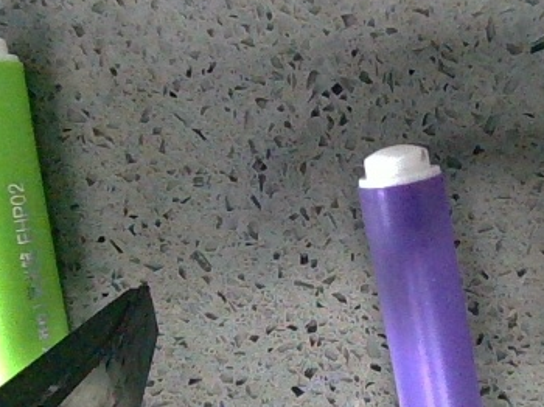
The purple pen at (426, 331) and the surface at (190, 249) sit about 5 centimetres from each other.
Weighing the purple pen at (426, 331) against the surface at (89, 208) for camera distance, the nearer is the purple pen at (426, 331).
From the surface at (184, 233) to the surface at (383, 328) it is 4 centimetres.
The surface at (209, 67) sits 12 centimetres from the camera.
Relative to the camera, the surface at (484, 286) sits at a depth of 12 centimetres.
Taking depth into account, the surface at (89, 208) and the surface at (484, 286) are 8 centimetres apart.
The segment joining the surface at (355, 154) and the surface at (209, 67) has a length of 3 centimetres.
